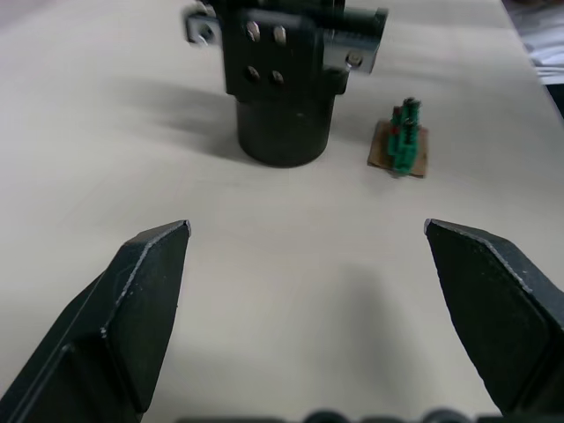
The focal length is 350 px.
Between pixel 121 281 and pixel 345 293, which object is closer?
pixel 121 281

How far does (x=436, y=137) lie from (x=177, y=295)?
0.552 feet

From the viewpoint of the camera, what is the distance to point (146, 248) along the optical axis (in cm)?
7.3

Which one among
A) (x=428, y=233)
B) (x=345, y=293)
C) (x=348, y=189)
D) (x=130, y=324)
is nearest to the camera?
(x=130, y=324)

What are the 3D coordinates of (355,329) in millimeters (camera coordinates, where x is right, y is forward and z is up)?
(25, 116, -40)

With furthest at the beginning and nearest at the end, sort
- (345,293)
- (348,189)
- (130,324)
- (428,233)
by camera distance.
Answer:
(348,189) > (345,293) > (428,233) > (130,324)

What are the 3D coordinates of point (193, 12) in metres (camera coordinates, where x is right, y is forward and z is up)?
(-0.035, 0.140, 0.078)

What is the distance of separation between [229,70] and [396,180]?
94mm

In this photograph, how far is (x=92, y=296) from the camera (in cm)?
6.3

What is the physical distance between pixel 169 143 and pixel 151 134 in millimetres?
13

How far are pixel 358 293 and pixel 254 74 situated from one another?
9.3 centimetres

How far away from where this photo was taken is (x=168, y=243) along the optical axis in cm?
8.5

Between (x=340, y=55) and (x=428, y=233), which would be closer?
(x=428, y=233)

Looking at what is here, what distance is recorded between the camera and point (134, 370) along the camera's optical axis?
6.5cm

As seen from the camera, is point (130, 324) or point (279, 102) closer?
point (130, 324)

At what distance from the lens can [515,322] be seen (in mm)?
64

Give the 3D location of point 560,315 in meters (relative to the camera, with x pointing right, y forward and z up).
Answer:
(0.047, 0.058, -0.018)

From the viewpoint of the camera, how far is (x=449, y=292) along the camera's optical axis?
0.089m

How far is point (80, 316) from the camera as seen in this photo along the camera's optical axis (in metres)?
0.060

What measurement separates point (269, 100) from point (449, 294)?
0.324 feet

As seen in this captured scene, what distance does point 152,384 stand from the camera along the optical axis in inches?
2.85

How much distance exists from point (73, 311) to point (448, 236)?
8.6 cm

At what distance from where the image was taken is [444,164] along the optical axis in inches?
7.12
